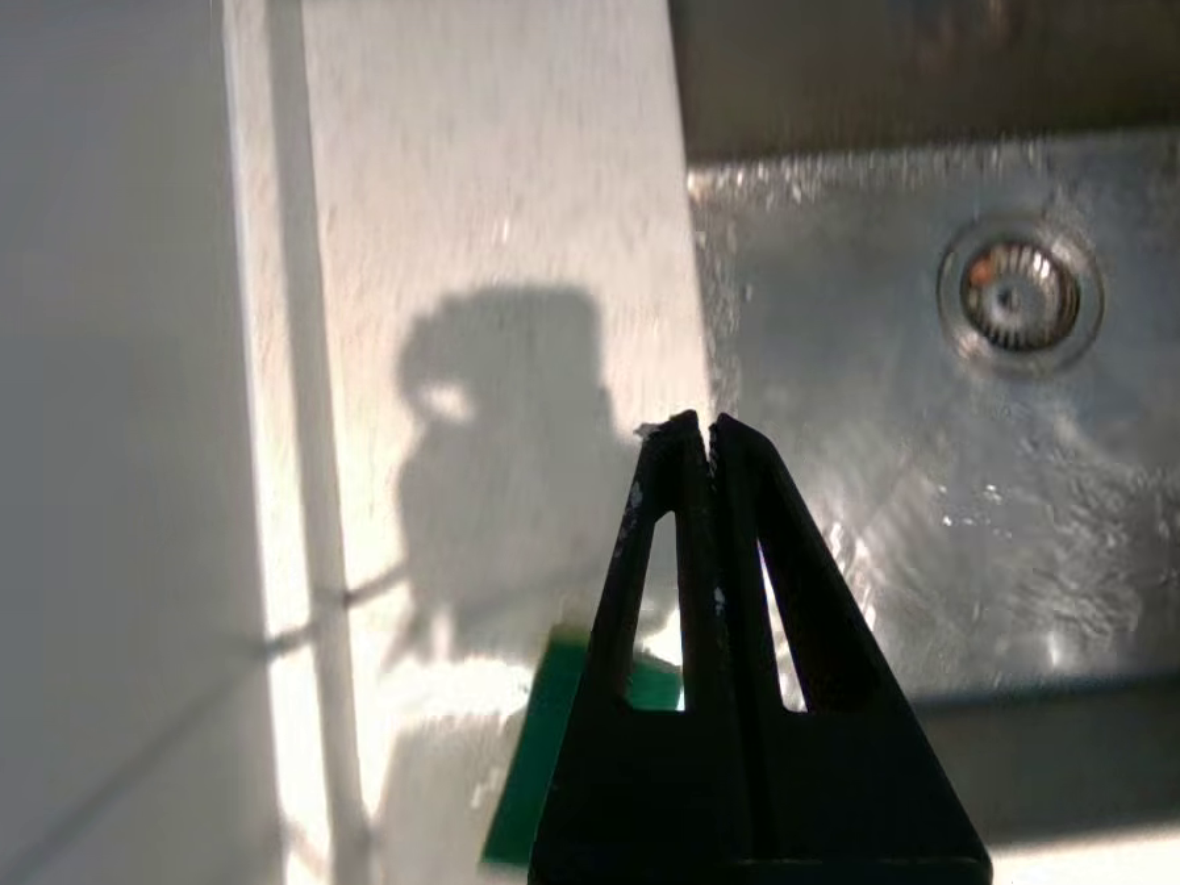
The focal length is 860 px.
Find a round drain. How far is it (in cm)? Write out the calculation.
Pixel: (1016, 284)
Endpoints: (939, 295), (1100, 295)
Apparent size = 1100 - 939 = 161 px
Physical size ~ 11.9 cm
Distance from the camera = focal length * physical size / apparent size = 860 * 11.9 / 161 = 63.6 cm
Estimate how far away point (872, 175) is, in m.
0.60
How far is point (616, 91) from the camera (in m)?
0.37
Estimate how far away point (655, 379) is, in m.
0.35
